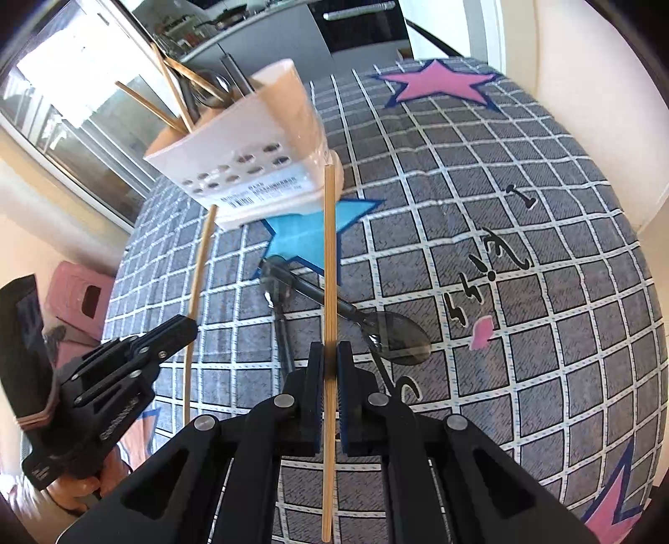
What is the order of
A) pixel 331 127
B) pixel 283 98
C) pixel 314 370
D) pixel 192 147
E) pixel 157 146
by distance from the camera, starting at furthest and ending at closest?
1. pixel 331 127
2. pixel 157 146
3. pixel 192 147
4. pixel 283 98
5. pixel 314 370

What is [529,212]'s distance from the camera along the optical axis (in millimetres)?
160

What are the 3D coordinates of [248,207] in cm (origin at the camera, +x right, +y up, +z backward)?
(-7.8, 7.8, -24.0)

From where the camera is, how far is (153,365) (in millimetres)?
124

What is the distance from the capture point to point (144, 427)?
8.43 inches

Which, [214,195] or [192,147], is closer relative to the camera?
[192,147]

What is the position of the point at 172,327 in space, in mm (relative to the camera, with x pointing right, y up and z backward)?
(-103, -27, -148)

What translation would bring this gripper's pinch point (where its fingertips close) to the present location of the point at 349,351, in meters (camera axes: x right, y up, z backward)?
(0.008, 0.009, 0.021)

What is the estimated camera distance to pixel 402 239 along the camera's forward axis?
0.194 meters

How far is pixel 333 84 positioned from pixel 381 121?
0.193 meters

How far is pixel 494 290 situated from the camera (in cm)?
15.2

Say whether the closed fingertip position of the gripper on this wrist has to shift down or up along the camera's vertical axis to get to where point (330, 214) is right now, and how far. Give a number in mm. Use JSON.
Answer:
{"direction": "up", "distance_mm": 74}

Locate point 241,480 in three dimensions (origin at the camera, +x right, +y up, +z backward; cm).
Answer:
(-2.0, -4.5, -4.5)

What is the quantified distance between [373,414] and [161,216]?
462mm

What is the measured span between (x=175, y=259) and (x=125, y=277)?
17.1cm

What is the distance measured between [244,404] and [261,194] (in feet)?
0.600

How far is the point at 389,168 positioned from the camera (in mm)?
228

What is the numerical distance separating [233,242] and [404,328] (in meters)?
0.198

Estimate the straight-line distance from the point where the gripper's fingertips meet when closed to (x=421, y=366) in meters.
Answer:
0.067

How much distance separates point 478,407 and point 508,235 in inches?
5.09

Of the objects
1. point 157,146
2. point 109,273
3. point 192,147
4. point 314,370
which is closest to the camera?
point 314,370

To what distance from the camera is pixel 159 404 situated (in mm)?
217

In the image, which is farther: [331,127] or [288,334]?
[331,127]

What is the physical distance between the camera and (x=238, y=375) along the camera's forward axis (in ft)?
0.650

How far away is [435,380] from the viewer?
0.147 metres

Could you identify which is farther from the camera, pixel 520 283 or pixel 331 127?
pixel 331 127

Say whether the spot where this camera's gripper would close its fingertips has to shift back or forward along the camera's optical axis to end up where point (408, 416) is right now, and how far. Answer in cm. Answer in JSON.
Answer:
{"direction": "back", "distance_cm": 6.1}
